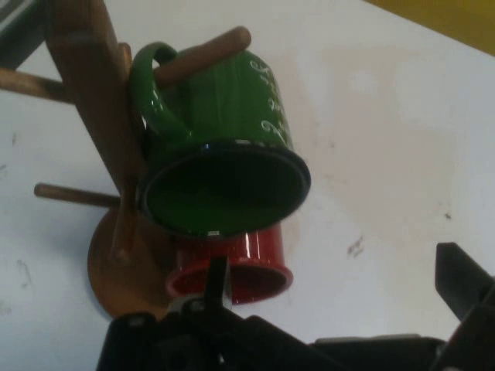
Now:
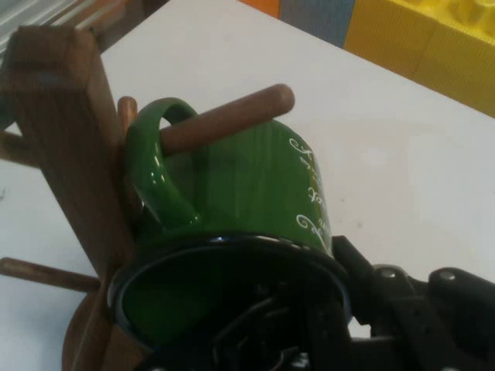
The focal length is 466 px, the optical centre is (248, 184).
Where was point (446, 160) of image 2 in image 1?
[415, 81]
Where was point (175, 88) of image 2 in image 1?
[161, 29]
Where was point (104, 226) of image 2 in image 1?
[122, 147]
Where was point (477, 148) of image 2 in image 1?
[443, 68]
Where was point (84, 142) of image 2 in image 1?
[106, 81]
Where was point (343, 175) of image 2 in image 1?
[321, 102]
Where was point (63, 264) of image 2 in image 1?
hidden
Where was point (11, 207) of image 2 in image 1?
[24, 149]
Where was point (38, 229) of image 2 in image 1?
[52, 167]
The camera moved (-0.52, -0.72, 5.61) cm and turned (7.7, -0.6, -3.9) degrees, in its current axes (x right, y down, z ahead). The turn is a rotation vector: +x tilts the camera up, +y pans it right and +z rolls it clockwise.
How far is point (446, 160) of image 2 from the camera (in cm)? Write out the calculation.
In image 1: (415, 81)
Lens distortion: small
Corrected for the turn = (415, 81) rotated by (-7.7, 0.6, 3.9) degrees = (422, 156)
Disparity in x = 422 - 446 = -24 px
Pixels from centre = 422 - 248 = 174 px
Depth = (focal length * move right - pixels from centre * move ahead) / disparity = (466 * (-0.52) - 174 * 5.61) / (-24) = (-242.32 - 976.14) / (-24) = -1218.46 / (-24) = 50.8 cm
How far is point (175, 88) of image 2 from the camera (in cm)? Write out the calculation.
In image 1: (161, 29)
Lens distortion: small
Corrected for the turn = (161, 29) rotated by (-7.7, 0.6, 3.9) degrees = (177, 91)
Disparity in y = 91 - 88 = 3 px, too small to triangulate
Depth ~ 54.5 cm
